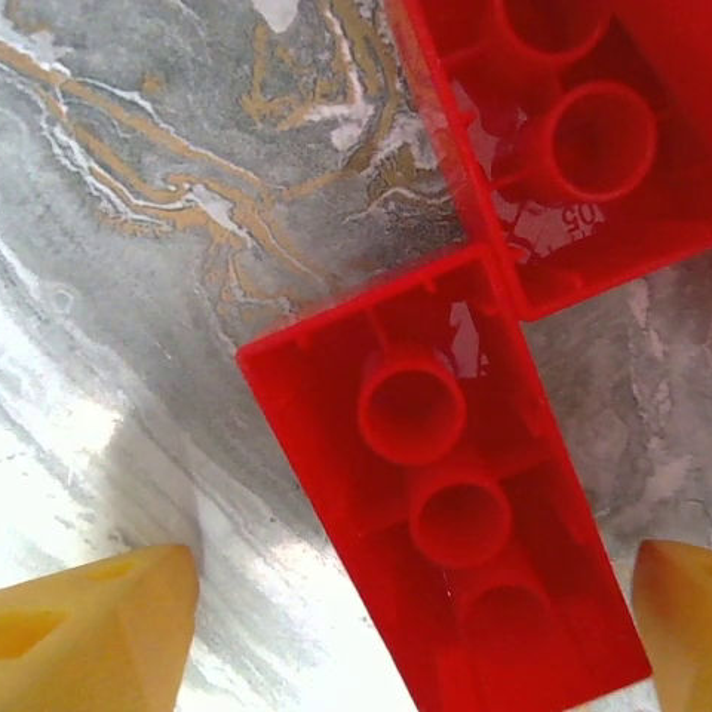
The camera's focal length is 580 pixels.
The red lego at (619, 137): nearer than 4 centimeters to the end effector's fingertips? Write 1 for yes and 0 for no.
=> 0
